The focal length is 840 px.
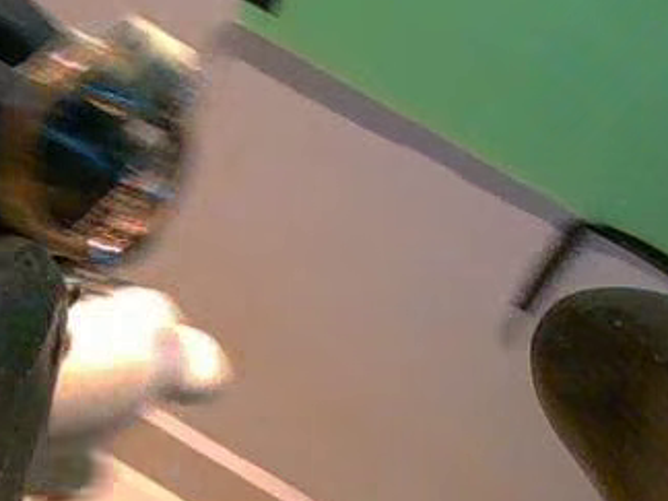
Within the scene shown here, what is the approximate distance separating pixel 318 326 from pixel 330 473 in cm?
18.1

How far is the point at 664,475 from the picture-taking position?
0.266 ft

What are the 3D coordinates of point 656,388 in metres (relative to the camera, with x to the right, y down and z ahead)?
(0.030, 0.013, 0.082)

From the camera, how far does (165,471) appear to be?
36.33 inches

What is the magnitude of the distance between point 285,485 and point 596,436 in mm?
840

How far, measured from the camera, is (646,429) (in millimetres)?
84

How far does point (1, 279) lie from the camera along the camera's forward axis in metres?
0.080

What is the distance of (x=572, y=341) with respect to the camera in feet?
0.315

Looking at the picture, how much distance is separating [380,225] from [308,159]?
0.085 m

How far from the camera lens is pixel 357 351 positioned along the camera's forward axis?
78.5 centimetres

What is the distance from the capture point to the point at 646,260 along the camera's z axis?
672mm

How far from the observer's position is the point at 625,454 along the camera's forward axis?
0.286 feet

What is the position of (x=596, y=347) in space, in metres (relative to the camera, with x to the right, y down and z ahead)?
(0.027, 0.010, 0.091)

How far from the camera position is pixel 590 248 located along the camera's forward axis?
2.238ft

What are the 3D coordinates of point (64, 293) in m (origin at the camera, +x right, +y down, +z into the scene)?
(-0.031, 0.005, 0.093)

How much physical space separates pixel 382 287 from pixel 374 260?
0.026 meters
